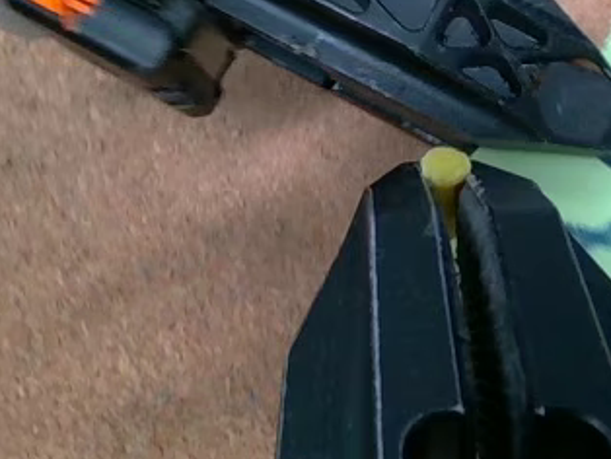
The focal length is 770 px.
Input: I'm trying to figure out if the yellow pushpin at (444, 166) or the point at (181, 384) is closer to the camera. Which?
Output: yellow pushpin at (444, 166)
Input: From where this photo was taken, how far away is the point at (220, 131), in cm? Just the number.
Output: 21.8
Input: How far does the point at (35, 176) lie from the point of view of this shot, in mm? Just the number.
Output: 209
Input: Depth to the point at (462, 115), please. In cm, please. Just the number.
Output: 12.0
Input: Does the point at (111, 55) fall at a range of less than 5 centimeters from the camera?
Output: no
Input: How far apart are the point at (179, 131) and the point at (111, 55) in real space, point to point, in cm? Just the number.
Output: 10.2
